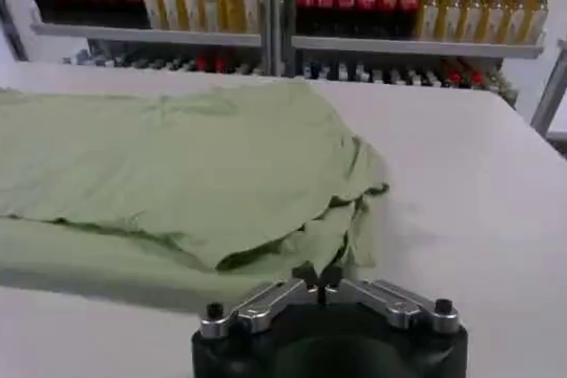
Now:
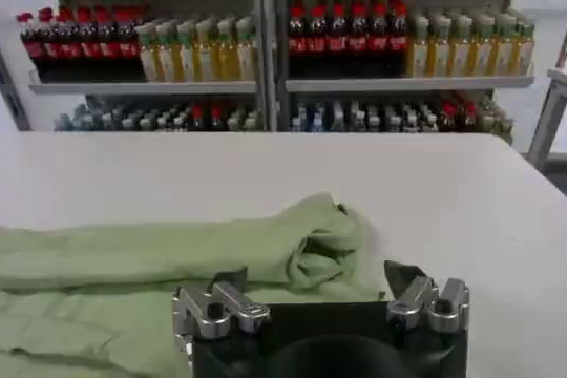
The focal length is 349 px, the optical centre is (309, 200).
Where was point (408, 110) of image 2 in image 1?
[414, 75]
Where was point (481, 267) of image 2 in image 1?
[461, 200]
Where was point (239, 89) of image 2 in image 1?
[245, 42]
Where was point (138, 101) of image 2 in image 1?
[141, 49]
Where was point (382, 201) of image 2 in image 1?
[375, 142]
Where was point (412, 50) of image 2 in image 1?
[422, 12]
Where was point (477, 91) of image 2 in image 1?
[485, 60]
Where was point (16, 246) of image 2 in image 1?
[24, 157]
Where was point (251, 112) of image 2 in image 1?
[256, 68]
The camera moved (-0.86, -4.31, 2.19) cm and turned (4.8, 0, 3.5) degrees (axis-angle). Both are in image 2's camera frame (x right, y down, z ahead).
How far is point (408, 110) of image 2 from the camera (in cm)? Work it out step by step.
Same point in image 1: (414, 75)
Lens distortion: small
Without the rotation = (414, 75) rotated by (-4.8, 0, -3.5) degrees = (404, 101)
Shift in y = 101 - 110 = -9 px, too small to triangulate
Estimated depth ~ 138.8 cm
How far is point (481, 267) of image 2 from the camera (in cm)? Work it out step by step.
Same point in image 1: (461, 200)
Lens distortion: small
Without the rotation = (461, 200) rotated by (-4.8, 0, -3.5) degrees = (462, 220)
Shift in y = 220 - 267 = -47 px
Pixels from centre = 220 - 200 = 20 px
Depth = (focal length * move down - pixels from centre * move ahead) / shift = (349 * (-4.31) - 20 * 2.19) / (-47) = (-1504.19 - 43.8) / (-47) = -1547.99 / (-47) = 32.9 cm
